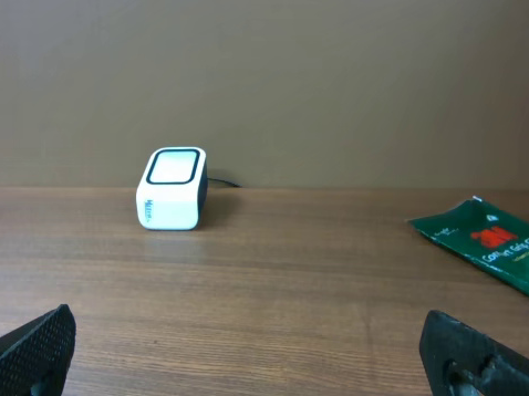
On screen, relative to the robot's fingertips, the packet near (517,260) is higher.
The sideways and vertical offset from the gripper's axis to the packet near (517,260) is 30.2cm to the right and 16.2cm down.
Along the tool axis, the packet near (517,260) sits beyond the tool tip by 26.5cm.
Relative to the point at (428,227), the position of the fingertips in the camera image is lower.
